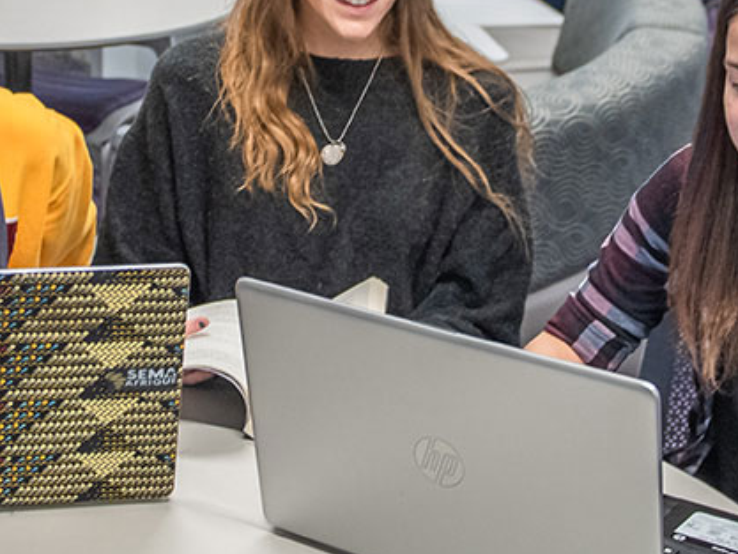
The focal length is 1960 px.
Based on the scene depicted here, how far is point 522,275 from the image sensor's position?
251cm

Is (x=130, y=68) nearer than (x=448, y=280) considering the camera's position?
No

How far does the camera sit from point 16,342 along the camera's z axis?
1.70m

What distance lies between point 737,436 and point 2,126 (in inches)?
36.5

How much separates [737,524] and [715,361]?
0.20 meters

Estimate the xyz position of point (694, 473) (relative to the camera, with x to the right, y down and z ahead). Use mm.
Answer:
(343, 206, 2087)

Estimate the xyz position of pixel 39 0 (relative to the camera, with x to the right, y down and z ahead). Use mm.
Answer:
(-705, -591, 4147)

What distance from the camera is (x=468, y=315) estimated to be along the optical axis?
7.98 ft

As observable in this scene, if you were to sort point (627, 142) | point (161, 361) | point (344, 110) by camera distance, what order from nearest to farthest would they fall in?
point (161, 361), point (344, 110), point (627, 142)

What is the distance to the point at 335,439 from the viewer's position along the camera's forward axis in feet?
5.41

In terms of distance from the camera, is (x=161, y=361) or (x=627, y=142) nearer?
(x=161, y=361)

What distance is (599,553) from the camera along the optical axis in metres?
1.55

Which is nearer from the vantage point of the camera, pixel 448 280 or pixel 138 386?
pixel 138 386

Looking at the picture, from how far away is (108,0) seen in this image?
4177 millimetres

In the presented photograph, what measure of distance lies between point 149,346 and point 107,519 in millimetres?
205

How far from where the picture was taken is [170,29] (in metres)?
3.98

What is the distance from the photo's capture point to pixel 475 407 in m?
1.51

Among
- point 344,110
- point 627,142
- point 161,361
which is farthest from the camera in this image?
point 627,142

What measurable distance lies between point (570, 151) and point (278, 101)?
94 cm

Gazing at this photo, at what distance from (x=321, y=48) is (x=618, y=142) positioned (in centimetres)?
101

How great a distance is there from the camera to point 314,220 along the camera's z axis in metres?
2.45

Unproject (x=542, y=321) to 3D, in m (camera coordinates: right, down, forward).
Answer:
(0.30, 0.08, 3.43)

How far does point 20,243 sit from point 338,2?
0.48 meters
